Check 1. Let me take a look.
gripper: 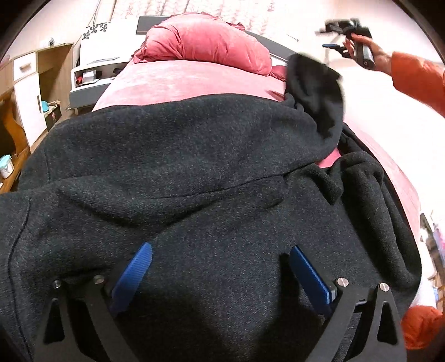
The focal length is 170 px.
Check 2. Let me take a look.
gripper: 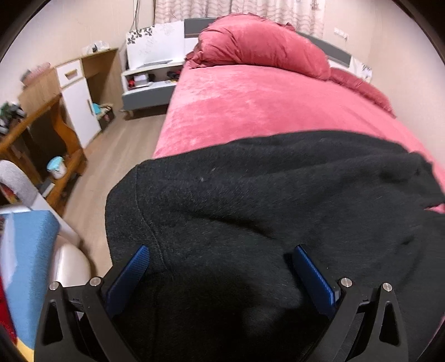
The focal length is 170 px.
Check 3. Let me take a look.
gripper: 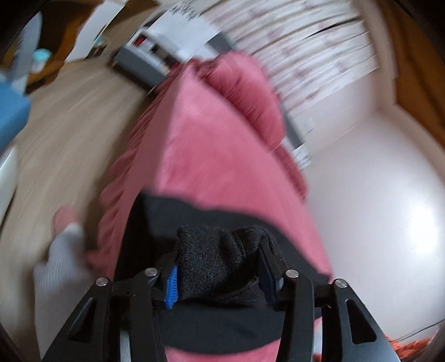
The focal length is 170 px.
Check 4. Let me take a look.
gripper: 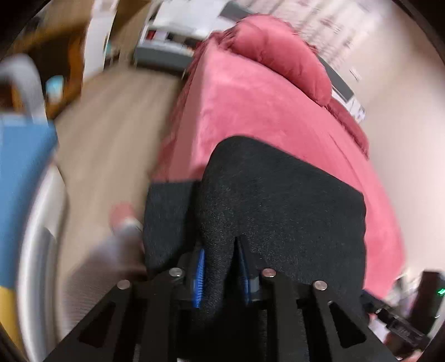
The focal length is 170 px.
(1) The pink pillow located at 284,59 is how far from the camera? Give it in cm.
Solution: Looks like 71.3 cm.
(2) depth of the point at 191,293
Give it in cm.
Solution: 6.3 cm, roughly.
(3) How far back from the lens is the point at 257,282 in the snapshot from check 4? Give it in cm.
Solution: Depth: 6.9 cm.
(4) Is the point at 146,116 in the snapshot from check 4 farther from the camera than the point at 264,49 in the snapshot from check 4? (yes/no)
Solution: yes
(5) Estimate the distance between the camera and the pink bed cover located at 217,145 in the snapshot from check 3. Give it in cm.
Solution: The camera is 47.0 cm from the pink bed cover located at 217,145 in the snapshot from check 3.
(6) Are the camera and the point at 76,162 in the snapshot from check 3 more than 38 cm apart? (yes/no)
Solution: yes
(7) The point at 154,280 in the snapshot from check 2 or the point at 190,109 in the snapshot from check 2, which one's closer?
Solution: It looks like the point at 154,280 in the snapshot from check 2 is nearer.
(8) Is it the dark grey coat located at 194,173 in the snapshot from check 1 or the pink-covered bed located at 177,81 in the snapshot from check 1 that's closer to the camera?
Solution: The dark grey coat, by the look of it.
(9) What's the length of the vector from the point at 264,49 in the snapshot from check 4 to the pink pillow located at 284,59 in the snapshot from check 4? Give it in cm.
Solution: Best guess: 13.6 cm.
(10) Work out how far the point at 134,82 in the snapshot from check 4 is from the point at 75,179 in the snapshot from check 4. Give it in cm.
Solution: It comes to 91.7 cm.
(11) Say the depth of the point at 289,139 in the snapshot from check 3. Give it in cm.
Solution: Around 217.3 cm.
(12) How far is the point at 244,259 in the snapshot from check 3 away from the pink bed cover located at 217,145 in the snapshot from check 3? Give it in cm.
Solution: Around 41.1 cm.
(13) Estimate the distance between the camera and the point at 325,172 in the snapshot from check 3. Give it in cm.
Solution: Depth: 231.0 cm.
